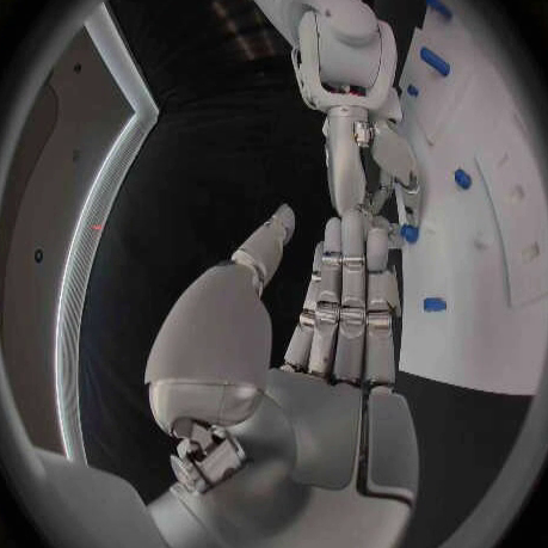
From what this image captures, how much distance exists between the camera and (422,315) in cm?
16.4

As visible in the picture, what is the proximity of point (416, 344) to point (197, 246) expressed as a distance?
826 millimetres

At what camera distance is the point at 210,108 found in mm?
1046

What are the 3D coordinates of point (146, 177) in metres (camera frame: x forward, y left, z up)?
(0.960, 1.003, 0.611)

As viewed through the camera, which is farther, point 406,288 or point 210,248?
point 210,248

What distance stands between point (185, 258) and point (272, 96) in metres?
1.128

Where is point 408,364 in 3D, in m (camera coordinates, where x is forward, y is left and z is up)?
(0.175, -0.198, -0.106)

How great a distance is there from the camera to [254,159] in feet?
2.703

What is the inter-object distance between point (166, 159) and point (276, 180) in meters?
0.914

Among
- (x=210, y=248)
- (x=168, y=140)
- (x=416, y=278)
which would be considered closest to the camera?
(x=416, y=278)

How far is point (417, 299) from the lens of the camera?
0.586 ft

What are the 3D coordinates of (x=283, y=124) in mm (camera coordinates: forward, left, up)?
(864, -58, 753)

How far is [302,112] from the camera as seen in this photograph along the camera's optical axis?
0.873 metres

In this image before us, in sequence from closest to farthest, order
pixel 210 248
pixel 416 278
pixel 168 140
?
pixel 416 278, pixel 210 248, pixel 168 140

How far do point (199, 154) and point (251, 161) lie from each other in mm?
398

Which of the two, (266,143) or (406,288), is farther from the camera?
(266,143)

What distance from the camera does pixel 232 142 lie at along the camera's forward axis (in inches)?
34.95

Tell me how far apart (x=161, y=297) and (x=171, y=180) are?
638mm

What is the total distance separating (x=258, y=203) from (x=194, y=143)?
727 mm

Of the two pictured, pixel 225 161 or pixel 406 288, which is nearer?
pixel 406 288

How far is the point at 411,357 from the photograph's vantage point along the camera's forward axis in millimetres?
173

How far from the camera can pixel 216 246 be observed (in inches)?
28.32

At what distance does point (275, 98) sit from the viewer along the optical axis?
0.949m
